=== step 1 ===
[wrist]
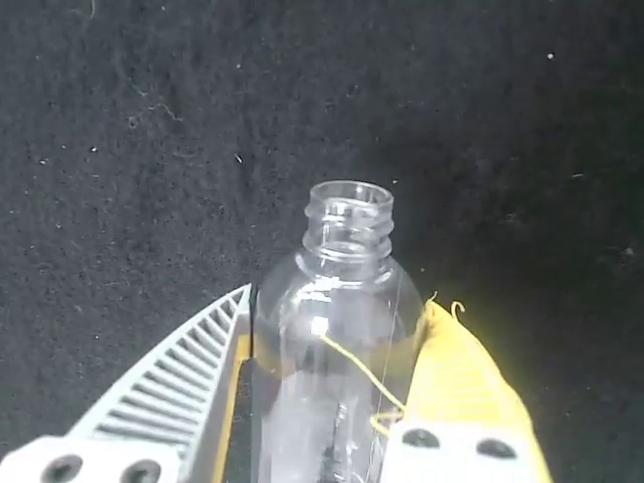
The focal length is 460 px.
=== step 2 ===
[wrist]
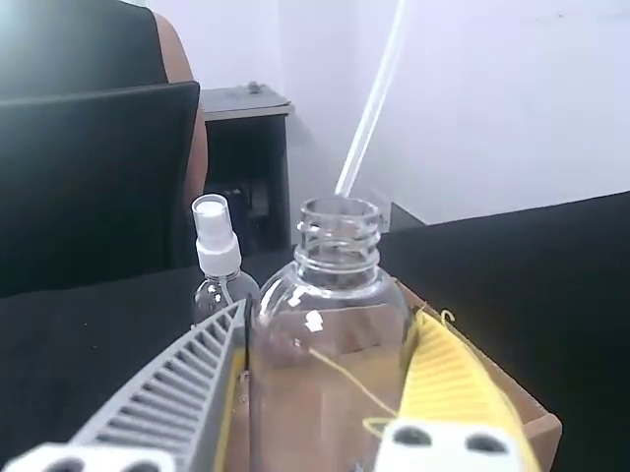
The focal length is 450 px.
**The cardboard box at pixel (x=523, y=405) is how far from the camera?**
22.7 centimetres

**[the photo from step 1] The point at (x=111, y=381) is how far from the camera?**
16.7 centimetres

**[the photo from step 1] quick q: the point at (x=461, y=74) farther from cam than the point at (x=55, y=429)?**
no

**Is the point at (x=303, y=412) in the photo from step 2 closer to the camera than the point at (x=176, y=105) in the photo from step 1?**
yes

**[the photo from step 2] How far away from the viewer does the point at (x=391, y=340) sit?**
10.2 centimetres

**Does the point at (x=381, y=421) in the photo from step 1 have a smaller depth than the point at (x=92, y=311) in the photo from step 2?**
yes

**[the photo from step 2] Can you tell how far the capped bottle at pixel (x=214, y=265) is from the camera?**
23.8 centimetres

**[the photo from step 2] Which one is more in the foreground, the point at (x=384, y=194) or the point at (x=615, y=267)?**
the point at (x=615, y=267)

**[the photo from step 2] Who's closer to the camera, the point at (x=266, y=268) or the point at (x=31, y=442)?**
the point at (x=31, y=442)

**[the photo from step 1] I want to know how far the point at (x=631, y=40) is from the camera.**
10.6 centimetres

